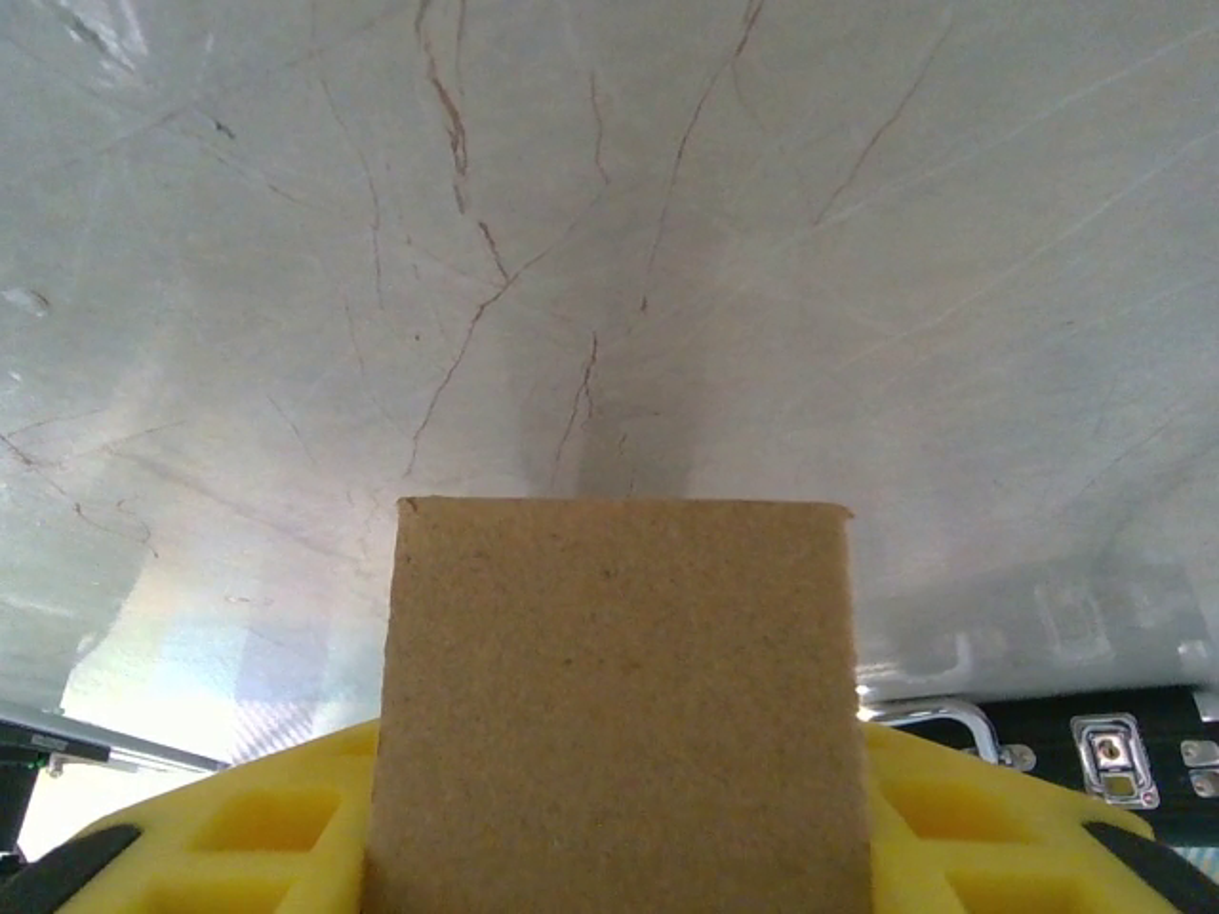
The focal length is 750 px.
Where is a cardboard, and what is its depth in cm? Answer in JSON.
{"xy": [619, 732], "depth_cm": 6.0}
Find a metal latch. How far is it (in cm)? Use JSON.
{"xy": [1111, 747], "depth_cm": 34.0}
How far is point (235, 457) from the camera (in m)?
0.132
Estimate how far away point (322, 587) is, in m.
0.200
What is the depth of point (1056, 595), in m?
0.212
